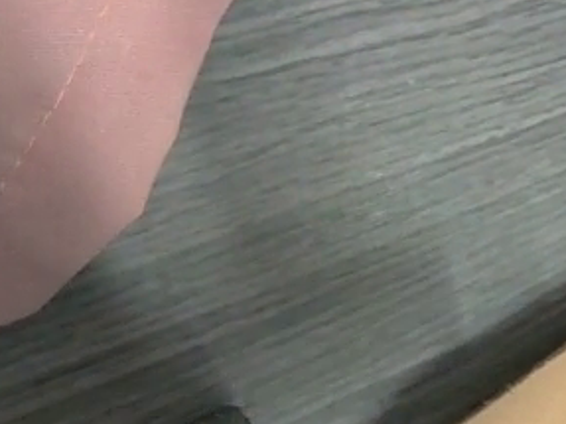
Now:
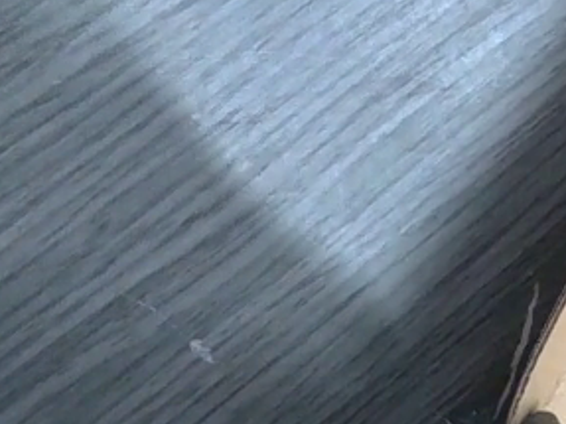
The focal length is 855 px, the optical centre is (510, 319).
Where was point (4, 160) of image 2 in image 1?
[350, 279]
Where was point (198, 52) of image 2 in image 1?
[471, 240]
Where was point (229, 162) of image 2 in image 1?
[463, 312]
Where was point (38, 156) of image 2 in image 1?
[368, 281]
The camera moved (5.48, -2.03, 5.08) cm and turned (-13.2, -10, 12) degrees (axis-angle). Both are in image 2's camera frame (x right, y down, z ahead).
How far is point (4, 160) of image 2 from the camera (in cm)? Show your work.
In image 1: (350, 279)
Lens distortion: small
Corrected for the turn = (350, 279) rotated by (13.2, 10, -12) degrees = (472, 99)
Shift in x = 472 - 4 = 468 px
Pixels from centre = 472 - 510 = -38 px
Depth = (focal length * move right - pixels from centre * move ahead) / shift = (855 * 5.48 - (-38) * 5.08) / 468 = (4685.4 - (-193.04)) / 468 = 4878.44 / 468 = 10.4 cm
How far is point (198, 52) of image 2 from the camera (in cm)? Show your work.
In image 1: (471, 240)
Lens distortion: small
Corrected for the turn = (471, 240) rotated by (13.2, 10, -12) degrees = (584, 28)
Shift in x = 584 - 198 = 386 px
Pixels from centre = 584 - 510 = 74 px
Depth = (focal length * move right - pixels from centre * move ahead) / shift = (855 * 5.48 - 74 * 5.08) / 386 = (4685.4 - 375.92) / 386 = 4309.48 / 386 = 11.2 cm
